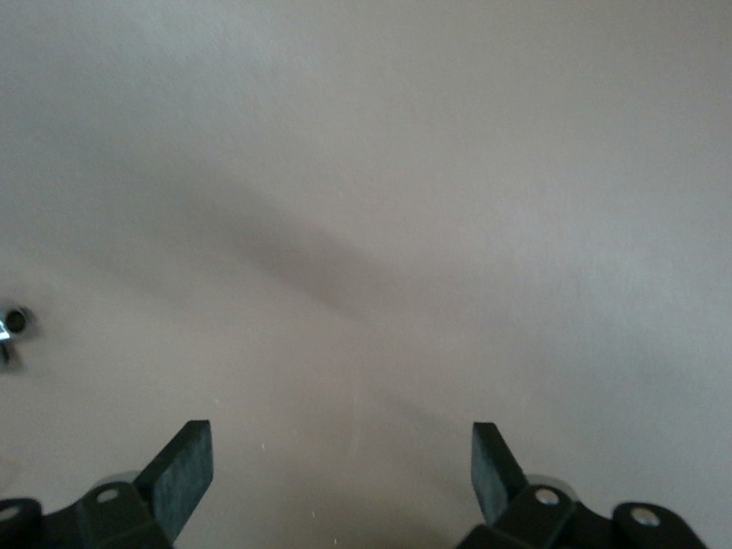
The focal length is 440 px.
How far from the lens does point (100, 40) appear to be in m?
0.23

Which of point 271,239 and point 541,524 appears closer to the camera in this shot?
point 541,524

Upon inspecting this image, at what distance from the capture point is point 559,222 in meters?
0.24

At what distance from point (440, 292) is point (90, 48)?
0.23 m

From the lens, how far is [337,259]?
25.5cm

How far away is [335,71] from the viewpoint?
232 mm

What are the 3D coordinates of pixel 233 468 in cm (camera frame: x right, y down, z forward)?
(-8.9, 12.4, 28.9)

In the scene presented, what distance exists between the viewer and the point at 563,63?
0.744 ft

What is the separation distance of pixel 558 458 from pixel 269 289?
0.21 m

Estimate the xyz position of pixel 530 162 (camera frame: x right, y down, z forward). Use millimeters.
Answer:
(87, -63, 239)

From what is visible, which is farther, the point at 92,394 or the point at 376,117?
the point at 92,394

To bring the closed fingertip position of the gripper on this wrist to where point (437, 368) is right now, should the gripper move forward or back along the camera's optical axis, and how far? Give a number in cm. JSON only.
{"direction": "forward", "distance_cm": 10.4}

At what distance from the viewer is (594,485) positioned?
28.2cm

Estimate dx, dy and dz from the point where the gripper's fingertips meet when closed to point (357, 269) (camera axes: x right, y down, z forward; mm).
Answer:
(3, -68, 92)

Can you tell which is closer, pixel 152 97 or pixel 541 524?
pixel 541 524

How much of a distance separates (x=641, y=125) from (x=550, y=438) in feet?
0.62

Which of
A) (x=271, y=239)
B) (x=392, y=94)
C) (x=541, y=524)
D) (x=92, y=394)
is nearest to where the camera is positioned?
(x=541, y=524)

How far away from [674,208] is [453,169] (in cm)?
12.3

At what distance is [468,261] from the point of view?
252 millimetres

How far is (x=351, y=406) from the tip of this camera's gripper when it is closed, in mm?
113

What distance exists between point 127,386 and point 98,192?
120mm

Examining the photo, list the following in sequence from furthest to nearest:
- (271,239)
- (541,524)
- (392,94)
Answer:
(271,239), (392,94), (541,524)

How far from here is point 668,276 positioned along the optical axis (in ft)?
0.82

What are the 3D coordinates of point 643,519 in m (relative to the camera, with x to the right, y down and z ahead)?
(0.059, 0.052, 0.095)

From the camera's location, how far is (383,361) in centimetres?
26.8

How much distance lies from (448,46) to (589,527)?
0.715 feet

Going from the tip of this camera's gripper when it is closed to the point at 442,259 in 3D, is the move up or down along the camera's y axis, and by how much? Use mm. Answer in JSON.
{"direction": "up", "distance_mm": 74}
